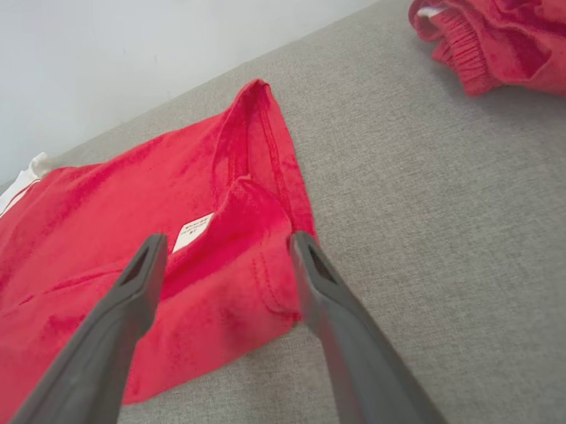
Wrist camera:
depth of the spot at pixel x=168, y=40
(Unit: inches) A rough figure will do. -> Roughly 19 in
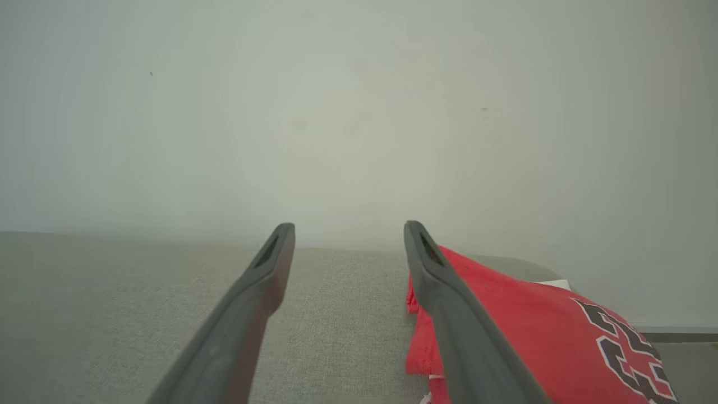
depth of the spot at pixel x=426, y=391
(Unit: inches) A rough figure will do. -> Roughly 9 in
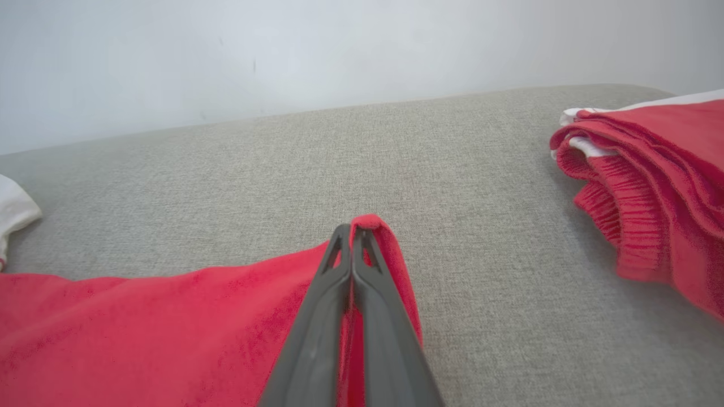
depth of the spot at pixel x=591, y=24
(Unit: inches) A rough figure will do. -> Roughly 14 in
